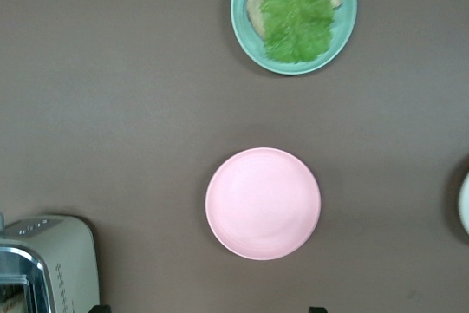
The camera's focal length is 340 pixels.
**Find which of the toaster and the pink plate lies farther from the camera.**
The pink plate is further away.

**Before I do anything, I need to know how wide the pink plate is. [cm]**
Just about 20.4 cm.

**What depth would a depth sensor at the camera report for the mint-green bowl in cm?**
Estimated at 54.9 cm.

